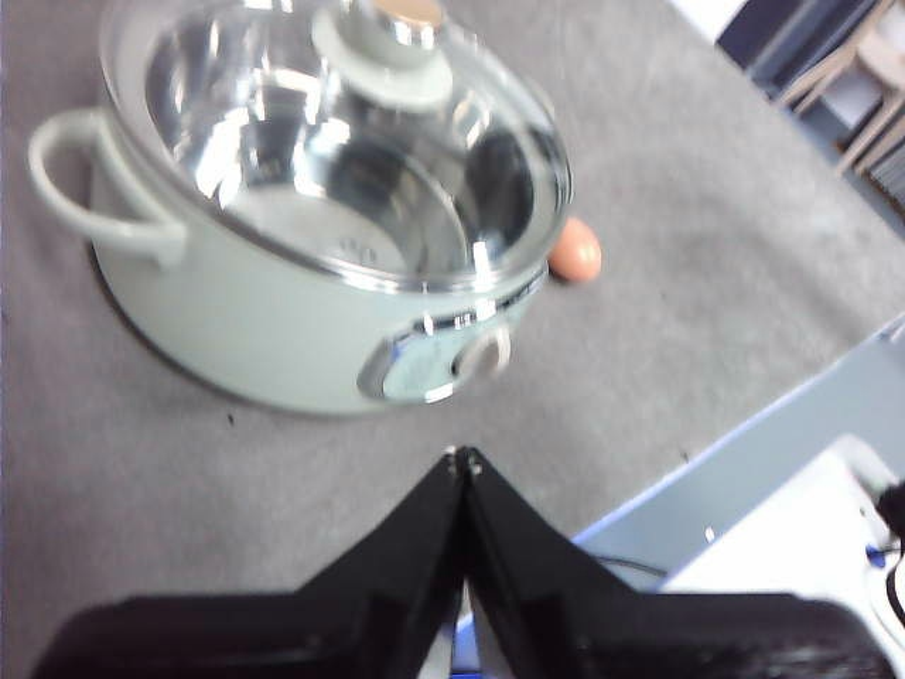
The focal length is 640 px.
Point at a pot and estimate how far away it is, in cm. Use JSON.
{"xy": [267, 297], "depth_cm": 27.1}
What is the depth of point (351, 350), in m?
0.298
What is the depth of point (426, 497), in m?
0.106
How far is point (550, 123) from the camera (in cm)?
39.0
